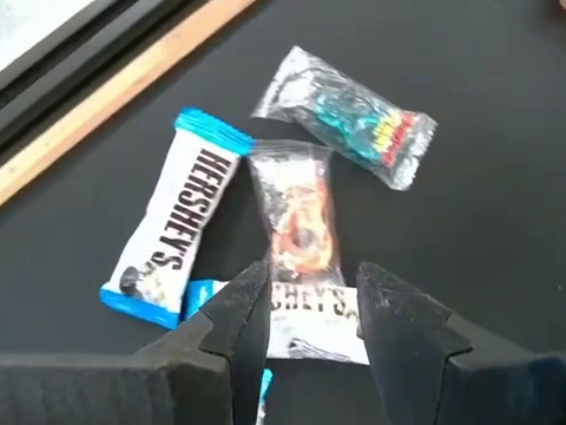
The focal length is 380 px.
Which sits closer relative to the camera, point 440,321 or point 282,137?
point 440,321

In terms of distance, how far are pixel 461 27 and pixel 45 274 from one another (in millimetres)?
226

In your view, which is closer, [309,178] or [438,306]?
[438,306]

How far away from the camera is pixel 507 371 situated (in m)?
0.048

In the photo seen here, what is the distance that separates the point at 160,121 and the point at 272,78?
0.055 m

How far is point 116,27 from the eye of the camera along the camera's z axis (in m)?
0.167

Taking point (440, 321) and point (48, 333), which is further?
point (48, 333)

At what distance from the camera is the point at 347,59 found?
0.182m

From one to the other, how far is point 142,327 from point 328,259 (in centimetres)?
8.6

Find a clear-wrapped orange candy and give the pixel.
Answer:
(298, 224)

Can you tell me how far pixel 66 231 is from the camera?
166 millimetres

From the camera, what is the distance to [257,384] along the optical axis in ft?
0.268

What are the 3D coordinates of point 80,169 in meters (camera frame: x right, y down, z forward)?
(-0.090, -0.019, 0.170)

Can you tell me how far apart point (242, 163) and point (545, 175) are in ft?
0.476

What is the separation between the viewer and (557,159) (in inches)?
7.22

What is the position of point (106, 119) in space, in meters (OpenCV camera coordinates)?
(-0.080, -0.042, 0.172)

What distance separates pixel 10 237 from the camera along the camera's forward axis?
164 mm

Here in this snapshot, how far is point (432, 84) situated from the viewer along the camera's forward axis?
18.4 cm
